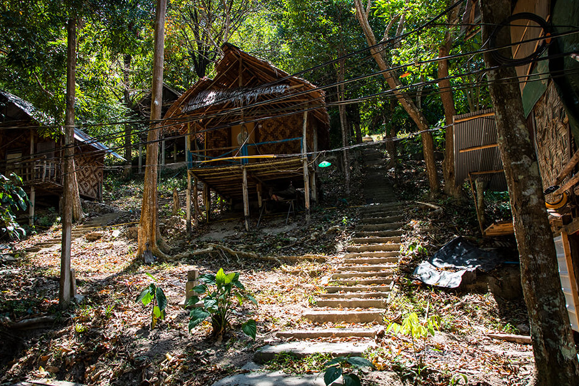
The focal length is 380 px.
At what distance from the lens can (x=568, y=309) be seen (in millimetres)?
6351

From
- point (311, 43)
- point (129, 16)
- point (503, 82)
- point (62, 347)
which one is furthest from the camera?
point (311, 43)

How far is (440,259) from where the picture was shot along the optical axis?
28.4 ft

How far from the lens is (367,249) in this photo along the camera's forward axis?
10331 mm

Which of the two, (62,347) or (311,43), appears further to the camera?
(311,43)

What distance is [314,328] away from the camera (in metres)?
6.82

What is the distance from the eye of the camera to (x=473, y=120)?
7.81 metres

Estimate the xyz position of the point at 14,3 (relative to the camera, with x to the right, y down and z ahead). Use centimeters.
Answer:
(-709, -488, 959)

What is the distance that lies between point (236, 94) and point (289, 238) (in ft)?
16.7

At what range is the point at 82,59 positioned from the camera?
39.7 feet

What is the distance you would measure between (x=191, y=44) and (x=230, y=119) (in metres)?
10.3

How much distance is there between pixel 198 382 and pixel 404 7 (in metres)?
12.0

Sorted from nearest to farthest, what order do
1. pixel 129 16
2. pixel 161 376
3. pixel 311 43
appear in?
pixel 161 376
pixel 129 16
pixel 311 43

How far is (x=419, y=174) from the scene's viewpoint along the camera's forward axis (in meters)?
19.2

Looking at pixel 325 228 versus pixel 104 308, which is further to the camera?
pixel 325 228

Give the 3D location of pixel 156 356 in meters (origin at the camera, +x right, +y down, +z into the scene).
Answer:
(-2.12, 2.61, 6.00)

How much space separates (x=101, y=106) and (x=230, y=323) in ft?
53.8

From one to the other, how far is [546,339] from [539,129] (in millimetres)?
4475

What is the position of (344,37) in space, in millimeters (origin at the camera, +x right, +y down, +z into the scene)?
(2581, -7262, 17791)

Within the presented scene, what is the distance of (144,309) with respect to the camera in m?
7.64

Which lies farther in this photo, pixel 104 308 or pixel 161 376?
pixel 104 308

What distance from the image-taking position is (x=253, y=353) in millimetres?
5782

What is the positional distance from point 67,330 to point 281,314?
13.4ft
